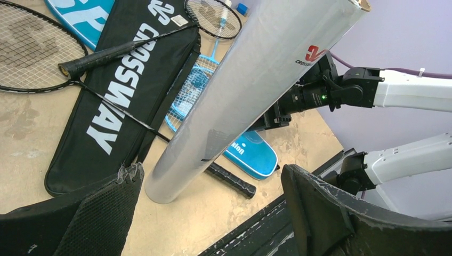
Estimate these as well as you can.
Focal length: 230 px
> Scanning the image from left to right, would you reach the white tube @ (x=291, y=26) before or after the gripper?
after
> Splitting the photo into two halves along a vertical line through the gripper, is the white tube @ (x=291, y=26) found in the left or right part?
right
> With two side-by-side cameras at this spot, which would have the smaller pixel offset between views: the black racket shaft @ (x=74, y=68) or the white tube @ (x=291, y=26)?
the black racket shaft
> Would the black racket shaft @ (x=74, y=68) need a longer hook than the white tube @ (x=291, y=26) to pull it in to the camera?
yes
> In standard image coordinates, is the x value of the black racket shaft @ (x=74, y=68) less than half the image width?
yes
